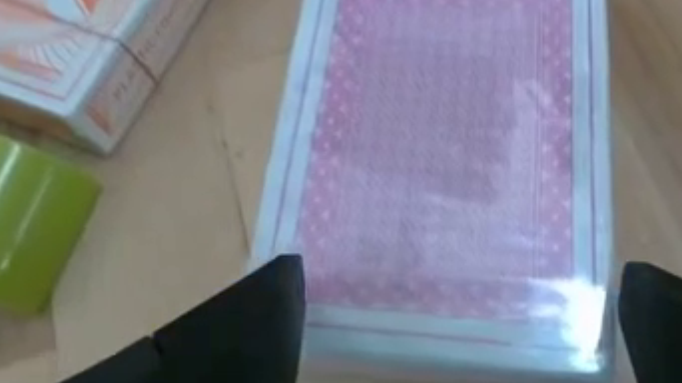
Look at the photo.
Input: does point (246, 118) sit further than 0.09 m away from the lens
Yes or no?
Output: yes
Input: What depth would a depth sensor at the camera report for point (639, 84) (m)?
Output: 0.145
Input: How much farther into the scene does point (230, 30) lie than point (355, 132) (m)?
Output: 0.040
Input: Distance from point (639, 84) to point (328, 258) (m)?
Output: 0.084
Input: What depth does the camera see point (625, 114) at (m)?
Output: 0.142
Input: what is distance of point (328, 258) to the camera
(Unit: m)
Output: 0.120
Input: Depth estimate for point (535, 40), please. (Unit: m)
Output: 0.131
Input: If you stretched a string from point (355, 132) straight to point (230, 30), how long would it be (m)?
Output: 0.059
